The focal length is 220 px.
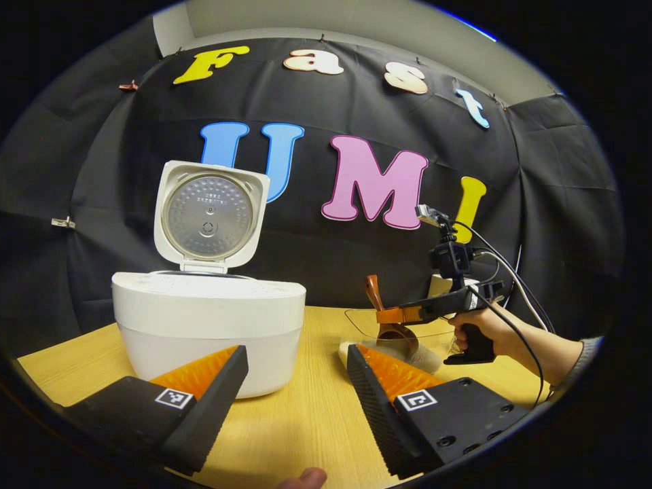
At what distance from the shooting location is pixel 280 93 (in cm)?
55.5

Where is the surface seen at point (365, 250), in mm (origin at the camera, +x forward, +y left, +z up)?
(714, -132, -21)

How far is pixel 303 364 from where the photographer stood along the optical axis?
1.153ft

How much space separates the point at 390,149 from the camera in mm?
646

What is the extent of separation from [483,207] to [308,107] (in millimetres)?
774

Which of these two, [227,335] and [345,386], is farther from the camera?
[345,386]

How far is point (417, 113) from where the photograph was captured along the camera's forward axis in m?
0.635

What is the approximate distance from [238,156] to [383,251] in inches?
22.85

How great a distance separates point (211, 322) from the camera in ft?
0.544

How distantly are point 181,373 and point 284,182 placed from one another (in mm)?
603

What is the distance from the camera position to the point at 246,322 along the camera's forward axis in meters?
0.186

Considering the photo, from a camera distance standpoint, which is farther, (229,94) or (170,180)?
(229,94)

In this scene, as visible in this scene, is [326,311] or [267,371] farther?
[326,311]

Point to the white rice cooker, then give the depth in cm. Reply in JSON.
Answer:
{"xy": [208, 326], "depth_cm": 16.4}

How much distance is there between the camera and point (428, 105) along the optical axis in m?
0.628

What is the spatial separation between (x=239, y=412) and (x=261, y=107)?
32.99 inches

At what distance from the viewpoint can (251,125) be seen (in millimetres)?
553

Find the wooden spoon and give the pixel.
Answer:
[373,291]

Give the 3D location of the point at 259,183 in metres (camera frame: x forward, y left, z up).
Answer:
(0.438, 0.140, 0.152)

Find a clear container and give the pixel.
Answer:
(365, 321)
